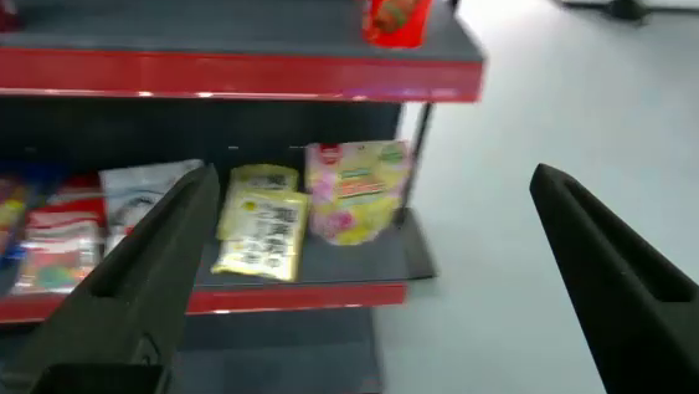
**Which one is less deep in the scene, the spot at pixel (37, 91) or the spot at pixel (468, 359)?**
the spot at pixel (37, 91)

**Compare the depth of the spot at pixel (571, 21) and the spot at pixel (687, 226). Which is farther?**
the spot at pixel (571, 21)

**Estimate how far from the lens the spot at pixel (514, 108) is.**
6.2 ft

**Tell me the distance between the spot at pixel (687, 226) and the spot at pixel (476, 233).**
3.0 ft

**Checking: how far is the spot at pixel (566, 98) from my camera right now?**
6.5 ft

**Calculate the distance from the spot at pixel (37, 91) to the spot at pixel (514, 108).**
6.1 ft

